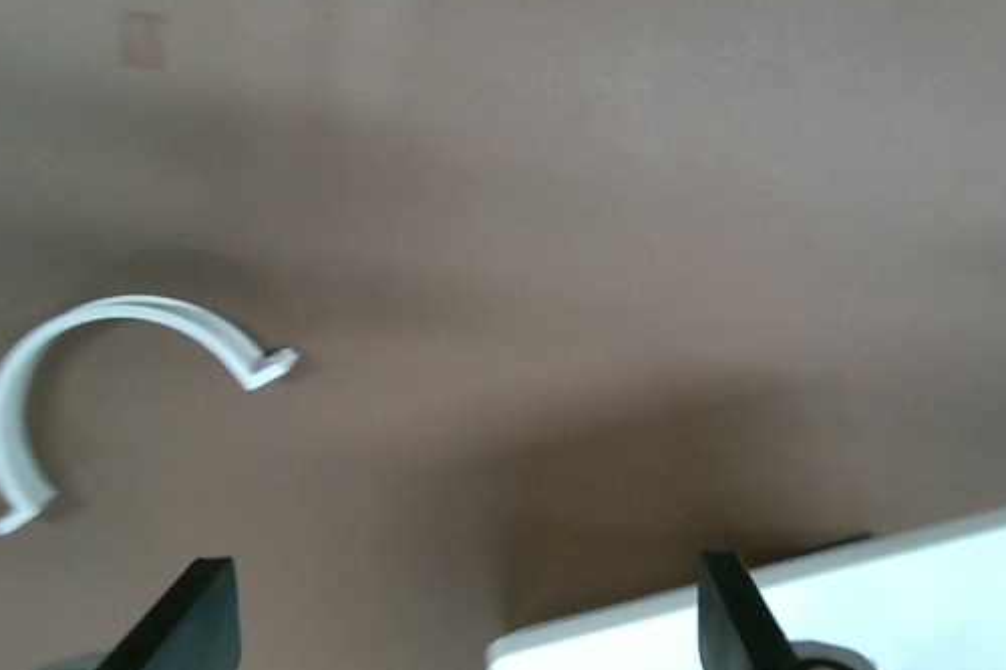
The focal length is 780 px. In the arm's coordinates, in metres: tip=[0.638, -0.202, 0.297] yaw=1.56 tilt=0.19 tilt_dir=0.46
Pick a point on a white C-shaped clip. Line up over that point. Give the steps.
White C-shaped clip: at (25, 487)
Going straight down, the gripper lands at: (457, 246)
Gap right in the image ~ -0.259 m
Gap up in the image ~ -0.128 m
Image right, in the arm's axes = (cos(yaw), sin(yaw)) = (cos(1.56), sin(1.56)) = (0.011, 1.000)
Image up, in the arm's axes = (-sin(yaw), cos(yaw)) = (-1.000, 0.011)
Move = gap right * image right + gap up * image up = -0.259 * (0.011, 1.000) + (-0.128) * (-1.000, 0.011) = (0.125, -0.260) m
Goal = tip + move = (0.638, -0.202) + (0.125, -0.260) = (0.763, -0.462) m
Distance to move = sqrt(0.125**2 + (-0.260)**2) = 0.288 m
Lined up to begin with (within 0.02 m)? 0.288 >= 0.02, so no
